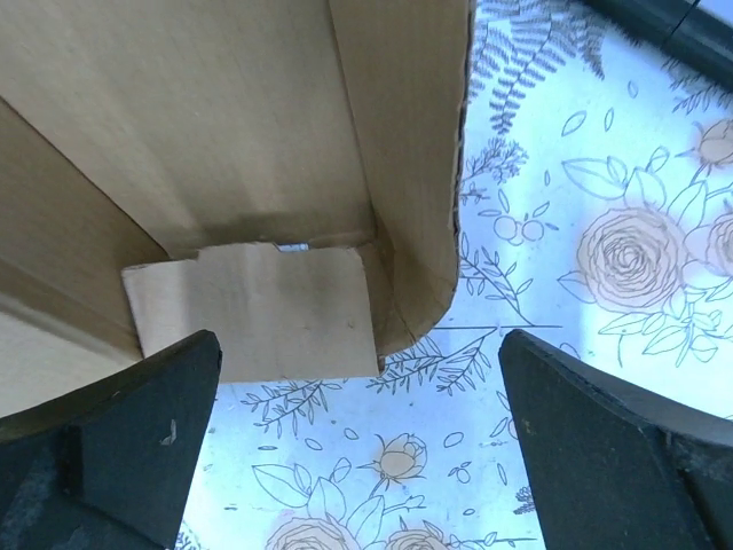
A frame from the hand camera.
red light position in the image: red light not found
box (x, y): <215, 149>
